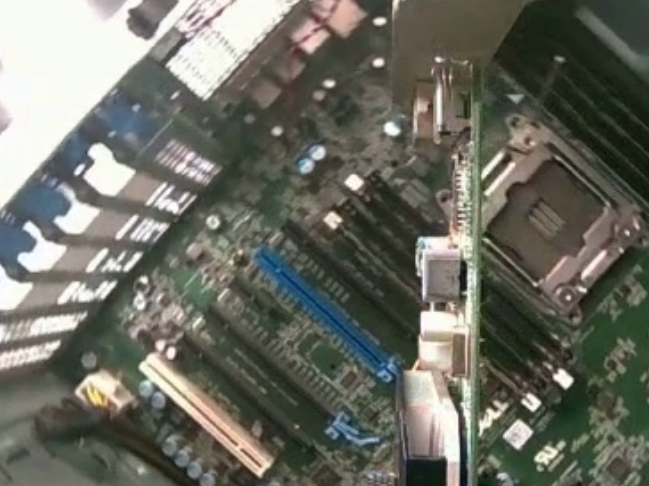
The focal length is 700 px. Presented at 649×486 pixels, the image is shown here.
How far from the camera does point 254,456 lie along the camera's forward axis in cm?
36.3

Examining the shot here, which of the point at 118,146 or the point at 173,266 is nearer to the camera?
the point at 118,146

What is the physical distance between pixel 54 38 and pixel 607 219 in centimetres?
32.2

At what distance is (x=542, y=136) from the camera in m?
0.369

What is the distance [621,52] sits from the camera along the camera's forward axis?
36.6cm

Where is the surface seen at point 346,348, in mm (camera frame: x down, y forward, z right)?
(56, 375, 12)

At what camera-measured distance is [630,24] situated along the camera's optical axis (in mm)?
340

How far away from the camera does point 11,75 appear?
417 millimetres

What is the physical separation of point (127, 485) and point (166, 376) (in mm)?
56

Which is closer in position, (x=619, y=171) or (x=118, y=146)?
(x=118, y=146)

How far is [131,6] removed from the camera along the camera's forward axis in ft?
0.784

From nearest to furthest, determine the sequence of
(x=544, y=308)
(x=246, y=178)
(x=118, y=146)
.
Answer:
(x=118, y=146) < (x=544, y=308) < (x=246, y=178)

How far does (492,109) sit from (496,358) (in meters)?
0.134

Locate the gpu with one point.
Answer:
(437, 381)

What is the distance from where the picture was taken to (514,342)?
36.3 cm

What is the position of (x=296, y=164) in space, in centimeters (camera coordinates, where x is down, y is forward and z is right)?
(-4.1, 38.1, -1.4)

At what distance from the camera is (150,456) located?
0.376 metres

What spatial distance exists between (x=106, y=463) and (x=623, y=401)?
267mm

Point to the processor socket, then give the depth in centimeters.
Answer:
(553, 230), 36.6 centimeters
